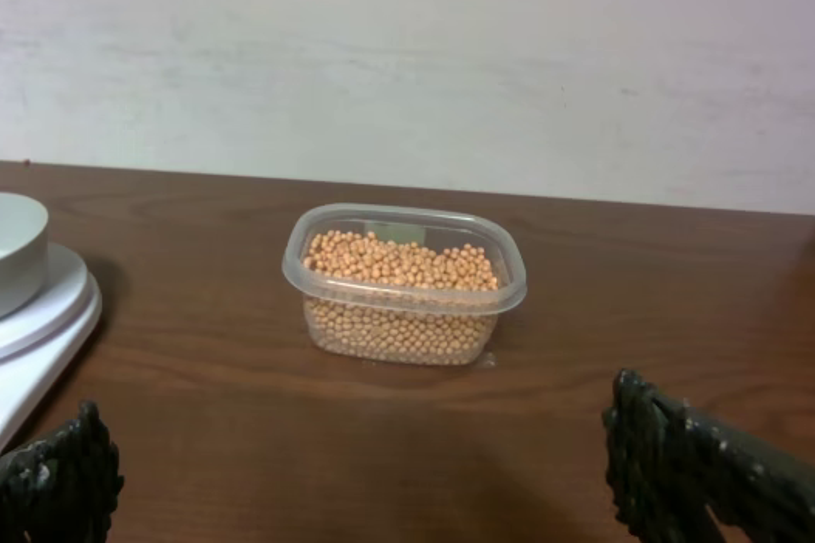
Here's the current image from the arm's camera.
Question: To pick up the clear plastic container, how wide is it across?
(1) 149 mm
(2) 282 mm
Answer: (1) 149 mm

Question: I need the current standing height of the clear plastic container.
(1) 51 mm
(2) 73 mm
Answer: (2) 73 mm

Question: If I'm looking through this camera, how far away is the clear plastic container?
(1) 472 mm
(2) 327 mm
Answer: (2) 327 mm

